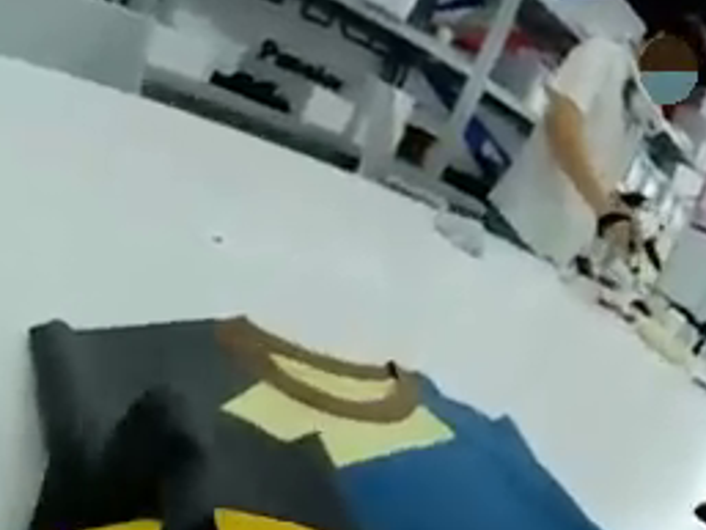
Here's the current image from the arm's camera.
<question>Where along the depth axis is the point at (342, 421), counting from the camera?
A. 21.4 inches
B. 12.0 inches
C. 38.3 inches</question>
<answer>B</answer>
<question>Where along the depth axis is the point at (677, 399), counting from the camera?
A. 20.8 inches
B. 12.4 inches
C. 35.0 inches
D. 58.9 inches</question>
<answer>C</answer>
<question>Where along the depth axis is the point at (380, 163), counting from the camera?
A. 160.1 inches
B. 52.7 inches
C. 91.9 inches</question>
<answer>C</answer>
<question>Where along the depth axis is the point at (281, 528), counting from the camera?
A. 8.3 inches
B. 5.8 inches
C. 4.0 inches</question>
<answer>C</answer>
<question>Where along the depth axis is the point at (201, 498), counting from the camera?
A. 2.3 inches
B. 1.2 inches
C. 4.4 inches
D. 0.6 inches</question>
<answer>C</answer>
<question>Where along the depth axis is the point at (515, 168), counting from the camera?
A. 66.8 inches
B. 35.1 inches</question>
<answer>A</answer>
